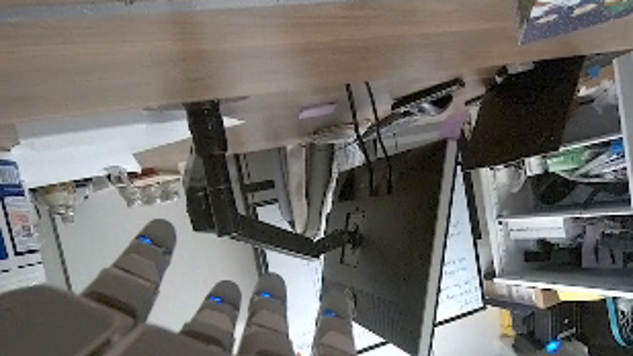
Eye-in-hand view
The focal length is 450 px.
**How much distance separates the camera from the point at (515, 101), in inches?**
I'd estimate 39.6 in.

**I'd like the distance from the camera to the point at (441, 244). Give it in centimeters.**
Estimated at 77.7 cm.

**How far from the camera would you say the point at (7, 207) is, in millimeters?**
That's 776 mm.

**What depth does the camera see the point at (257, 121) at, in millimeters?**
Approximately 982 mm.

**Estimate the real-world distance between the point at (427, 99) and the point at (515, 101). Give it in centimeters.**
Roughly 19.5 cm.

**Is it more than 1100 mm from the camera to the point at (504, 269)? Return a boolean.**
True

